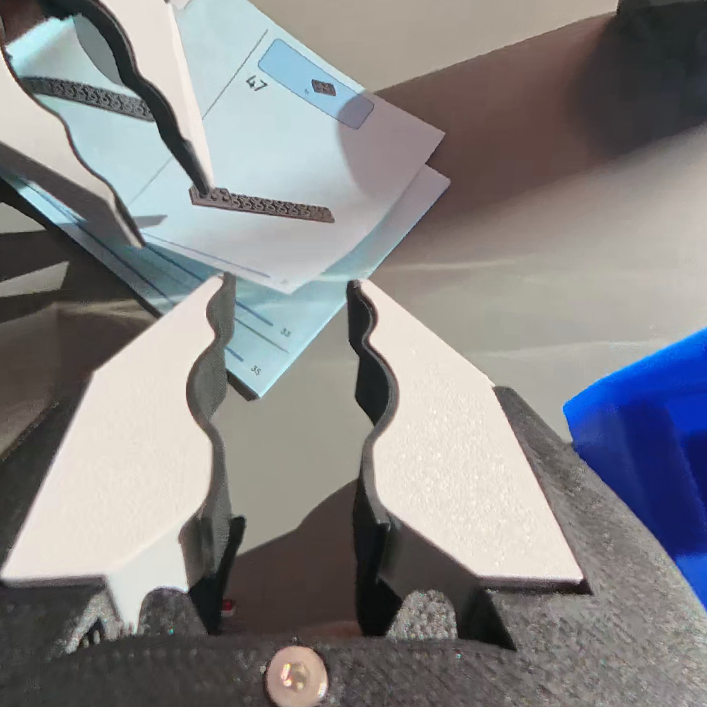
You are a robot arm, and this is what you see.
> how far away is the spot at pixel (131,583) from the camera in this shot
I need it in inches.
2.4 inches.
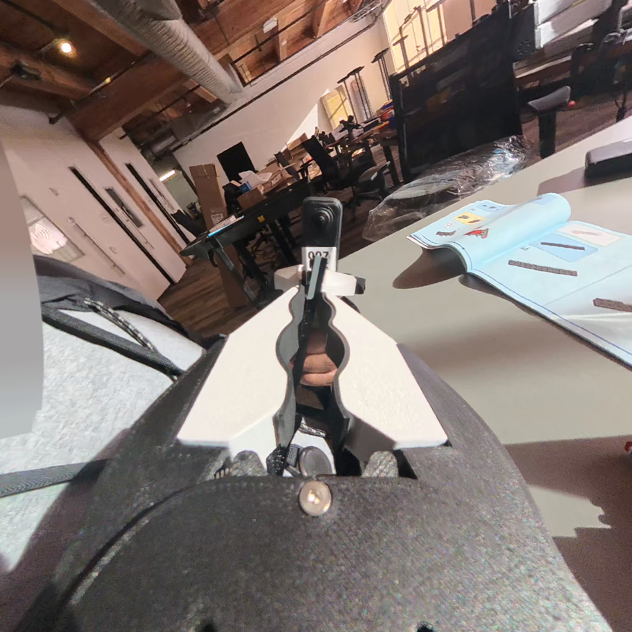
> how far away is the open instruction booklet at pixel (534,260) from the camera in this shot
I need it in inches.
11.7 inches.
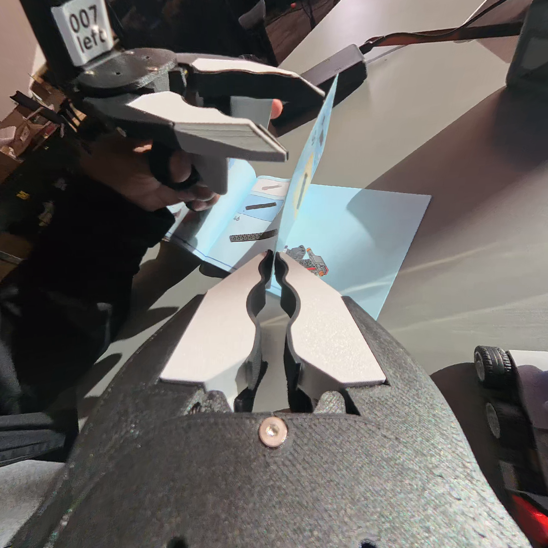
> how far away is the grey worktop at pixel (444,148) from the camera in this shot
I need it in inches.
7.8 inches.
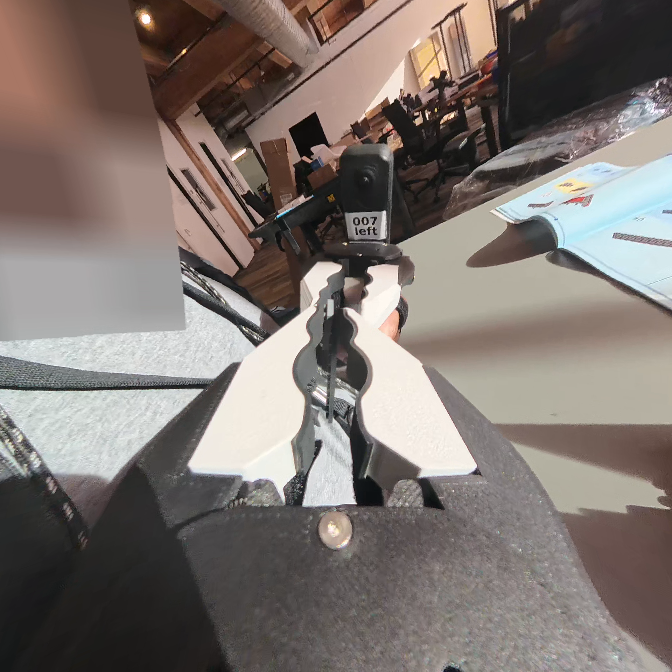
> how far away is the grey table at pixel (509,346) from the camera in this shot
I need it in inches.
9.8 inches.
